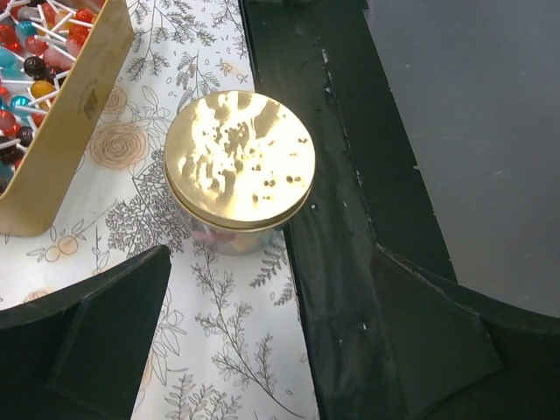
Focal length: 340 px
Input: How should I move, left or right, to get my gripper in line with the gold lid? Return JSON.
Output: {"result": "left"}
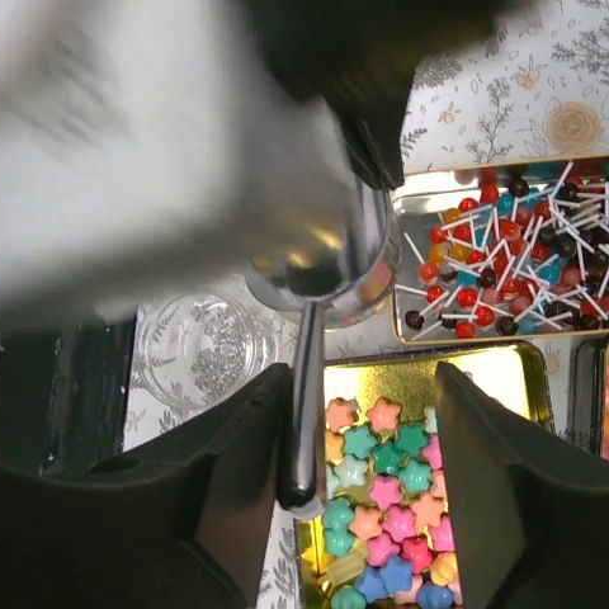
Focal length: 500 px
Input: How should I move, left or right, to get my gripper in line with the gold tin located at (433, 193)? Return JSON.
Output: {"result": "right"}
